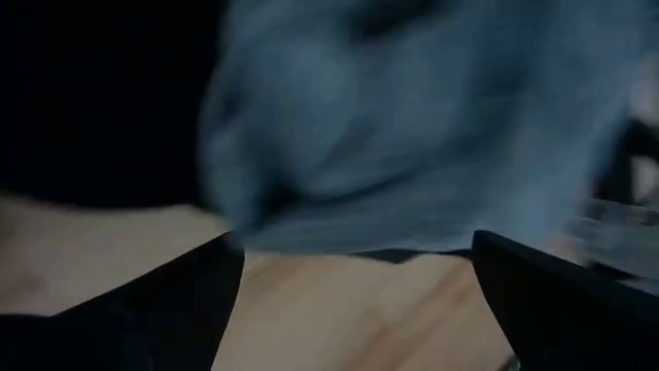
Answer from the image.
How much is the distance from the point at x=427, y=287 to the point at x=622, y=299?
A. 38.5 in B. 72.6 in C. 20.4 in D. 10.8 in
D
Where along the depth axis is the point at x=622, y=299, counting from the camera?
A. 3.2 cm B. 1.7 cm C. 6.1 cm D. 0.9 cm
C
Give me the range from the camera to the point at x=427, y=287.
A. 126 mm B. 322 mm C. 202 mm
B
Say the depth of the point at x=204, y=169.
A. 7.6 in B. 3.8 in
A
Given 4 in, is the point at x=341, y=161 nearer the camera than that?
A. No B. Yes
A
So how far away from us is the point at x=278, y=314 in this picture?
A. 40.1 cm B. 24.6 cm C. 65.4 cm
B
